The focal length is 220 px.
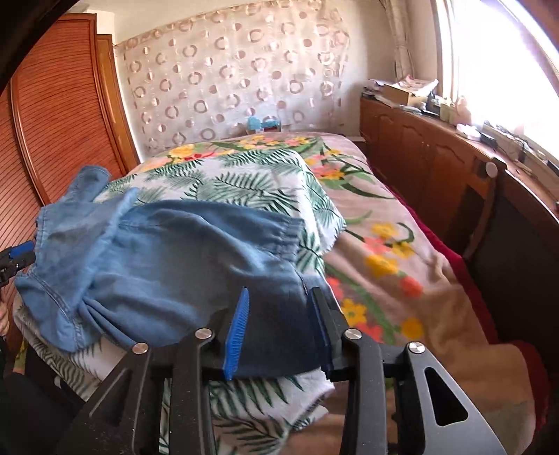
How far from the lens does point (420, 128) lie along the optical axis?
1.039m

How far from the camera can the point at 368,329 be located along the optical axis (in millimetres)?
420

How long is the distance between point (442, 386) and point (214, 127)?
2366 millimetres

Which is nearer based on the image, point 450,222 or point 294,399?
point 294,399

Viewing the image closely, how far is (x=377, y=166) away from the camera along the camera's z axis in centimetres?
175.5

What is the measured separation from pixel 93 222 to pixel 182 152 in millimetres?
1239

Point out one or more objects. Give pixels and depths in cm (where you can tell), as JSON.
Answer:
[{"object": "wooden wardrobe", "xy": [59, 112]}, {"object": "cluttered wooden cabinet", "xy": [436, 139], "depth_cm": 91.9}, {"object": "floral bedspread", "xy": [384, 252], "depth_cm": 55.2}, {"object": "leaf-print blanket", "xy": [244, 178], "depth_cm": 40.2}]

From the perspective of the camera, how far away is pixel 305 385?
159 millimetres

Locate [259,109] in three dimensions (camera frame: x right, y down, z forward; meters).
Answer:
(-0.171, -1.280, 1.878)

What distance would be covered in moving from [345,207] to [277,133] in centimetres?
98.5

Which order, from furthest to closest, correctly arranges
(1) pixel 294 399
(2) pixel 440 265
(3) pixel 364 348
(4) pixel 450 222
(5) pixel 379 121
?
(5) pixel 379 121 → (4) pixel 450 222 → (2) pixel 440 265 → (1) pixel 294 399 → (3) pixel 364 348

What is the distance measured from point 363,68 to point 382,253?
6.613ft

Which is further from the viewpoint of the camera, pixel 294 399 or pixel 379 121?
pixel 379 121

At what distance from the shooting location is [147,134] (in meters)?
1.941

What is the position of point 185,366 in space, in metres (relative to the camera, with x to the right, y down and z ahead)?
(-0.030, 0.041, 0.060)

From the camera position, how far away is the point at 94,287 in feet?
0.676

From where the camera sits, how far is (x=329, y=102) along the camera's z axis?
176.5 cm

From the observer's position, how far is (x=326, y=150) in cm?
116.8
